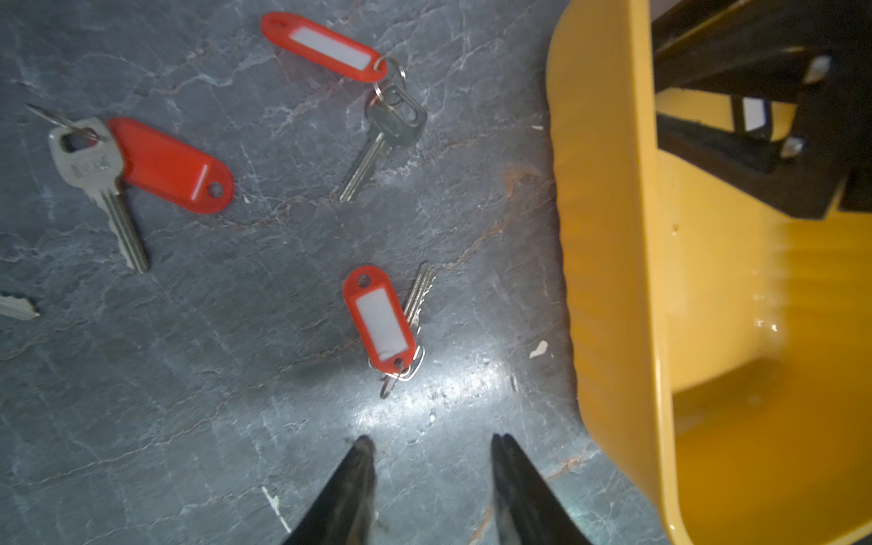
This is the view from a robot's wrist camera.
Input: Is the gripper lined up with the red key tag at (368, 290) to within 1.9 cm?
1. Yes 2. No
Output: 2
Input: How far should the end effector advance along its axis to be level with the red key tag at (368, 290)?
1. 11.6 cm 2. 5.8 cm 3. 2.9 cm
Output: 2
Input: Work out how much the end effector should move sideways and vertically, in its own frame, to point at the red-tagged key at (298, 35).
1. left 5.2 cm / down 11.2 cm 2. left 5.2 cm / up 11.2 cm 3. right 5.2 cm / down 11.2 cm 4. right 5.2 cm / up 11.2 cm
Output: 2
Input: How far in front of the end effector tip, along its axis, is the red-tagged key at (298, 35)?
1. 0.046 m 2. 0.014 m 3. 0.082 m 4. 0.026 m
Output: 3
